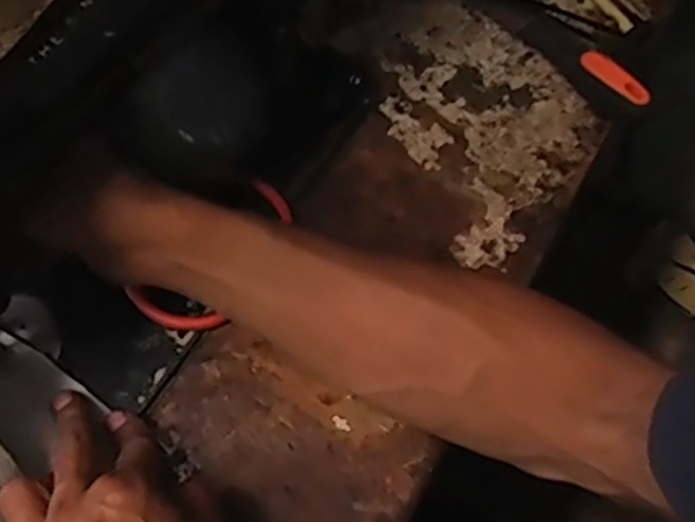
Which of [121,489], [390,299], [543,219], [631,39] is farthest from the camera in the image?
[631,39]

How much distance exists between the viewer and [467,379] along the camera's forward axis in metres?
0.378

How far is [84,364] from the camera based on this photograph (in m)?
0.443

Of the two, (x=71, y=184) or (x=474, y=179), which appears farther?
(x=474, y=179)

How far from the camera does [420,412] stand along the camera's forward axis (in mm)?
392

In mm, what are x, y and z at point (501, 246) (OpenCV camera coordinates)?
(98, -10, 491)

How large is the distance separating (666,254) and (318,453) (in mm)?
1051

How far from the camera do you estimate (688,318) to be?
1272 mm

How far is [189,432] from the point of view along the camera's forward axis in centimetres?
43.0

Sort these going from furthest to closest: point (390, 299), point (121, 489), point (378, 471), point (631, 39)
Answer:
point (631, 39), point (378, 471), point (390, 299), point (121, 489)

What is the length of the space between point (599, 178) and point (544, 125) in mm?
916

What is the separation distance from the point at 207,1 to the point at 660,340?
1.103 meters

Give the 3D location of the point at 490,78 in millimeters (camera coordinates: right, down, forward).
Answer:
(103, -132, 545)

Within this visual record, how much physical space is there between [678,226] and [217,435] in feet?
3.852

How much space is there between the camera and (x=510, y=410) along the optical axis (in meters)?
0.378

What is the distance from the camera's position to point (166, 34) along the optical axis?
0.358 m

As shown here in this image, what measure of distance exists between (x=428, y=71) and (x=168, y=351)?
0.266 meters

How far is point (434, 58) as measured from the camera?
1.798 feet

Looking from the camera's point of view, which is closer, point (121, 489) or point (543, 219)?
point (121, 489)

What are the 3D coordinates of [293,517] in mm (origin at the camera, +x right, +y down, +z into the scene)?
(-29, 133, 417)

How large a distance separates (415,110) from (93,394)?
0.908ft

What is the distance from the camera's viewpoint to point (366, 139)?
0.518 metres

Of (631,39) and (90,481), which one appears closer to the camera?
(90,481)
